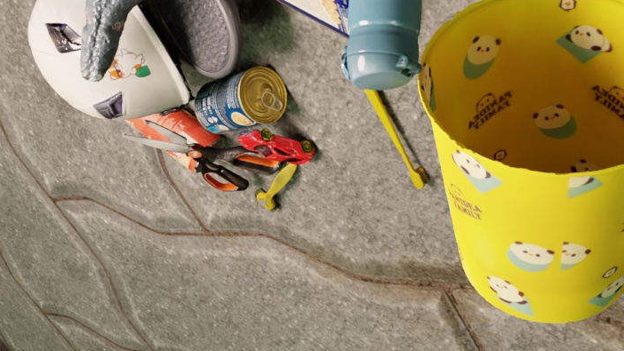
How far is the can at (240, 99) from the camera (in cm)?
108.3
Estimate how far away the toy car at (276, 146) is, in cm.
110.4
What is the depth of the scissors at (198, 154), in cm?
114.9
